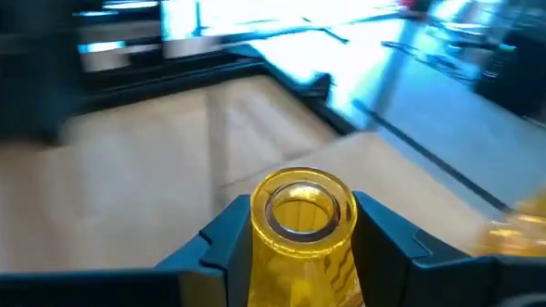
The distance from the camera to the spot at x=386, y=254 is 7.0 cm.
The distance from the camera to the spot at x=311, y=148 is 39.7 cm.
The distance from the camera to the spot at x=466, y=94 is 231.7 cm.
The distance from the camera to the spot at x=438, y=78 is 247.3 cm.
